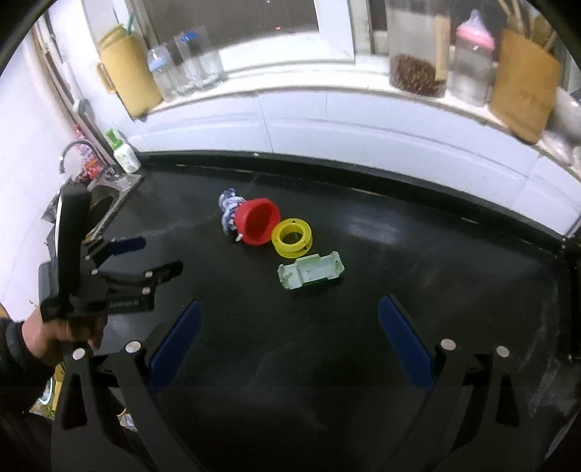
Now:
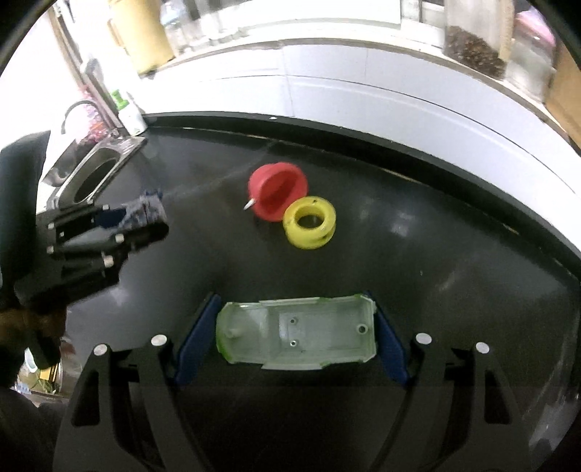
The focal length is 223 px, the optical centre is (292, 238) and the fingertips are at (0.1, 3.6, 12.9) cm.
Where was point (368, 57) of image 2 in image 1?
[327, 99]
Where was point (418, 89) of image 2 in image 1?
[371, 119]
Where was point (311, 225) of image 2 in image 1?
[294, 240]
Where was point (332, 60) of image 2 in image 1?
[299, 104]
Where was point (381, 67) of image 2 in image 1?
[338, 105]
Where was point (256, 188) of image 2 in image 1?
[242, 219]
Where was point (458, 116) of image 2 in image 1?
[408, 136]
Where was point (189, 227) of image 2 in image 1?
[189, 253]
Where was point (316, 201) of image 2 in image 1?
[295, 221]
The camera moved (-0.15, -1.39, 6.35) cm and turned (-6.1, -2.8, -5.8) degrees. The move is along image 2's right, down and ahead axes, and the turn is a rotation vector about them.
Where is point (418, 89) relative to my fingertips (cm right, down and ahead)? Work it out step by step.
Same point in image 1: (371, 119)
Lens distortion: too large to triangulate
Estimated depth ≈ 17.7 cm
Right of the camera ≈ 14.0 cm
Down from the camera ≈ -16.6 cm
Offset = (right, down, depth) − fingertips = (14.0, -16.6, 17.7) − (0.1, 3.6, 12.9) = (13.9, -20.2, 4.8) cm
Is that point where the fingertips would close? no
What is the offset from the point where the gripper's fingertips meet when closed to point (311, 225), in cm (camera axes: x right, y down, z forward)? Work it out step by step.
Same point in image 1: (294, 240)
Lens distortion: small
With the camera's turn undone = (294, 240) rotated by (6.1, 2.8, 5.8) degrees = (306, 217)
Shift in y = 217 − 225 = -8 px, too small to triangulate
Estimated depth ≈ 25.6 cm
Right of the camera = (x − centre x) × depth ÷ focal length = (311 − 292) × 25.6 ÷ 223 = 2.2 cm
Down from the camera = (y − centre y) × depth ÷ focal length = (225 − 238) × 25.6 ÷ 223 = -1.5 cm
Offset = (right, down, depth) − fingertips = (2.2, -1.5, 25.6) − (0.1, 3.6, 12.9) = (2.1, -5.1, 12.7) cm
Is that point where the fingertips would close? no
